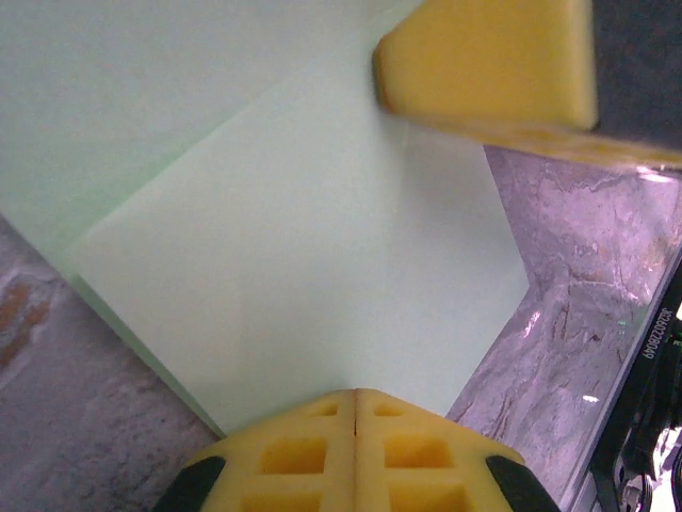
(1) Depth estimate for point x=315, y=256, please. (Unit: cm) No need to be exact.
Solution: ~9 cm
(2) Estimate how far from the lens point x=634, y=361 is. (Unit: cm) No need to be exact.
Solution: ~25 cm
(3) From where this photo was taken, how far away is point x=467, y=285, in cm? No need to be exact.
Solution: ~12 cm
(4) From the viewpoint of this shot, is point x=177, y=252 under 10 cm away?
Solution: Yes
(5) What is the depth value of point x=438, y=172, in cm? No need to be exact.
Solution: ~11 cm
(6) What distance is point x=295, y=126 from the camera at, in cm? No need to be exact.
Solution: ~8 cm
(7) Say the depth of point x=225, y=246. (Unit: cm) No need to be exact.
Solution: ~7 cm
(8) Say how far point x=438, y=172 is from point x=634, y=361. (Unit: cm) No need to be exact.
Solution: ~22 cm
